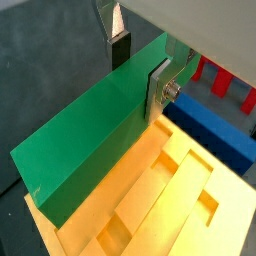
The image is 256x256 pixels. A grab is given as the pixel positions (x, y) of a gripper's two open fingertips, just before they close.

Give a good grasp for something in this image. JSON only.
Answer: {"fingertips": [[126, 183], [156, 219]]}

